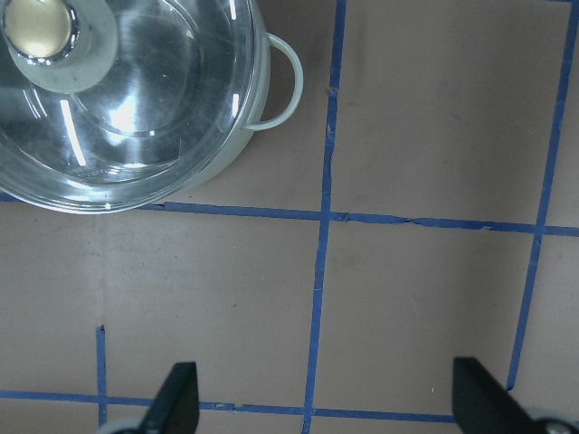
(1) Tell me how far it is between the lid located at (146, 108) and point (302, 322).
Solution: approx. 284 millimetres
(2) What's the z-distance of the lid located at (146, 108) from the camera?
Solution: approx. 334 millimetres
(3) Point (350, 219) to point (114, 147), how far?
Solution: approx. 246 millimetres
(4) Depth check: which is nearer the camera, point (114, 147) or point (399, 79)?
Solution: point (114, 147)
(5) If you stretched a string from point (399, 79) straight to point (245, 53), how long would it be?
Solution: approx. 190 millimetres
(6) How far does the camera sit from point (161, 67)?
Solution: approx. 332 millimetres
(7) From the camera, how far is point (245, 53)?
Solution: approx. 310 millimetres
